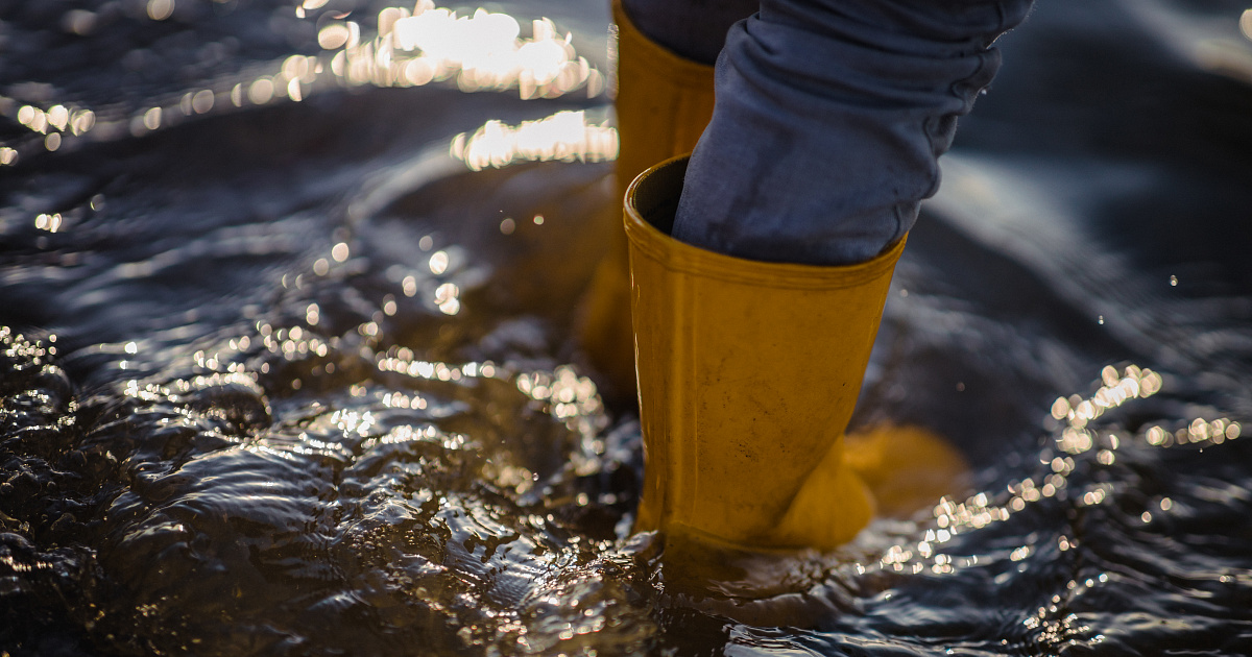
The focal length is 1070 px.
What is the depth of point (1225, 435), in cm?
82.9
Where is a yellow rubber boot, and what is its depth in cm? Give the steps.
Position in the image: (745, 383)
Edges: (681, 157), (787, 544)
Span in pixels = √((787 − 681)² + (544 − 157)²) = 401 px
True span ≈ 22.0 cm
Depth = focal length × true span ÷ span in pixels = 1070 × 22.0 ÷ 401 = 58.7 cm
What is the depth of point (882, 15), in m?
0.519
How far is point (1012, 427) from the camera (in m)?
0.836
